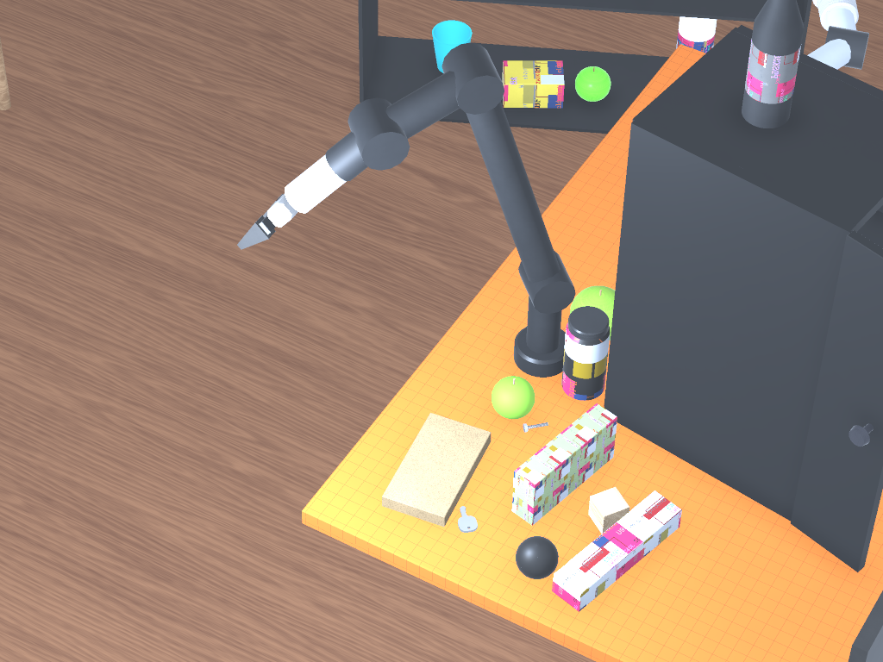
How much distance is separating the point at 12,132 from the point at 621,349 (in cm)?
199.0

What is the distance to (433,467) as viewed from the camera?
10.194ft

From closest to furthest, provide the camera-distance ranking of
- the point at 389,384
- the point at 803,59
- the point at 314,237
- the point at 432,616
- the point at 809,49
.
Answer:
the point at 803,59
the point at 432,616
the point at 389,384
the point at 314,237
the point at 809,49

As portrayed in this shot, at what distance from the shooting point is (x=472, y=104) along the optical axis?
2.85 metres

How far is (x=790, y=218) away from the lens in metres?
2.74

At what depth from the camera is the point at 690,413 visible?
3080mm

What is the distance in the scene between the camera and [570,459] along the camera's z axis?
9.994ft

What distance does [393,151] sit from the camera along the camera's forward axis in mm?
2831

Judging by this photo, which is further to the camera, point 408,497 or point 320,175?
point 408,497

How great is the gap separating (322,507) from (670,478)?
0.48m

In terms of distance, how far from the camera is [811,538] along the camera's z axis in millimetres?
3051

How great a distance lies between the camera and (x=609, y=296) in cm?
326.5

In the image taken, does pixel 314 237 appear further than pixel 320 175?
Yes

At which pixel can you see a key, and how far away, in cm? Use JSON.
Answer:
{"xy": [466, 521], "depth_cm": 306.4}

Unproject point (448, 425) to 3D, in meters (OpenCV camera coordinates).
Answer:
(0.010, 0.131, 3.161)

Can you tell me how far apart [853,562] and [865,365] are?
0.35m

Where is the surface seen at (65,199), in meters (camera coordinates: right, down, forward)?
(-0.752, -0.263, 4.537)

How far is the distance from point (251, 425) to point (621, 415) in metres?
1.12
